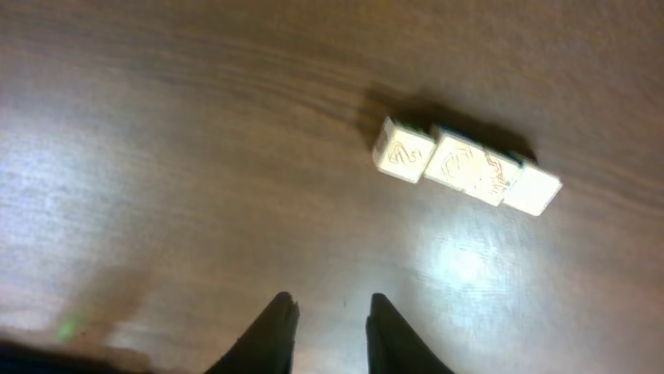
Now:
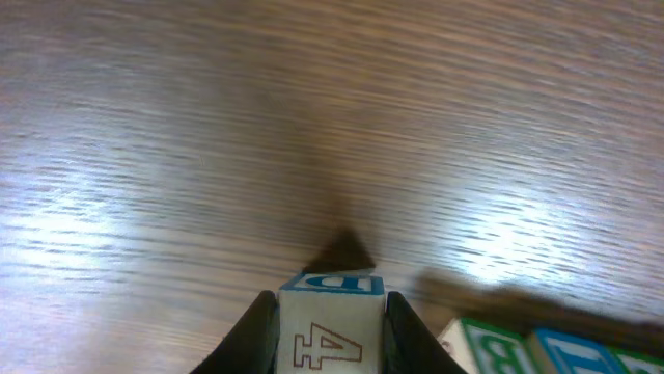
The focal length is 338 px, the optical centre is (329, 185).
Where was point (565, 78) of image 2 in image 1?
out of view
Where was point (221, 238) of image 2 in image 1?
[275, 48]
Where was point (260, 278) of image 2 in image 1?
[292, 77]
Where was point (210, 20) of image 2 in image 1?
out of view
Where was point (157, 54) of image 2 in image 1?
out of view
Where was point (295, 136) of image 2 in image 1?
out of view
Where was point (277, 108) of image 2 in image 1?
out of view
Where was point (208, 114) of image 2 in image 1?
out of view
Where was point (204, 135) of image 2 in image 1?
out of view
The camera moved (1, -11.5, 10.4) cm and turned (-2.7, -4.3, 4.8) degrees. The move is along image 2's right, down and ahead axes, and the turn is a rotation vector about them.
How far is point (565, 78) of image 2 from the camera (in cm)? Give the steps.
Same point in image 1: out of view, so can't triangulate
Depth by eye: about 8.7 cm
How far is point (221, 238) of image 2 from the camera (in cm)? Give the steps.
Same point in image 1: (275, 48)
Lens distortion: small
Corrected for the turn = (275, 48) rotated by (2.7, 4.3, -4.8) degrees = (288, 35)
Shift in y = 35 - 238 = -203 px
Pixels from centre = 35 - 185 = -150 px
Depth = (focal length * move down - pixels from centre * move ahead) / shift = (338 * (-11.5) - (-150) * 10.4) / (-203) = (-3887 - (-1560)) / (-203) = -2327 / (-203) = 11.5 cm
